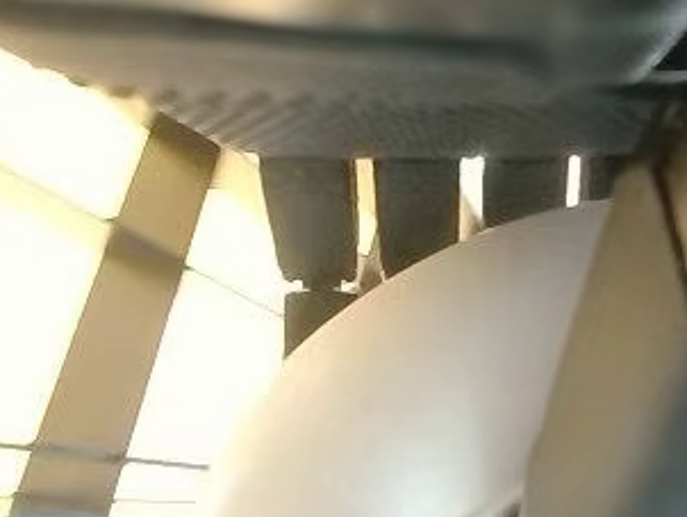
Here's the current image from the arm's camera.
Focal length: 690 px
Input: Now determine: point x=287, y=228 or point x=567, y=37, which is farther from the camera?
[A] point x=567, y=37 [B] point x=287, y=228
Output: B
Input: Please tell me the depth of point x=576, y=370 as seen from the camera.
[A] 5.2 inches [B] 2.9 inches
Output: B
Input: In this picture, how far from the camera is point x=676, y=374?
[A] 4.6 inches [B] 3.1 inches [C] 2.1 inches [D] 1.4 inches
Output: C
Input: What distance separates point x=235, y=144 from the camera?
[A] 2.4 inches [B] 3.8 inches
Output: B
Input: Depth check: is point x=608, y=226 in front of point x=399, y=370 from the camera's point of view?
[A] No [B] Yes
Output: B
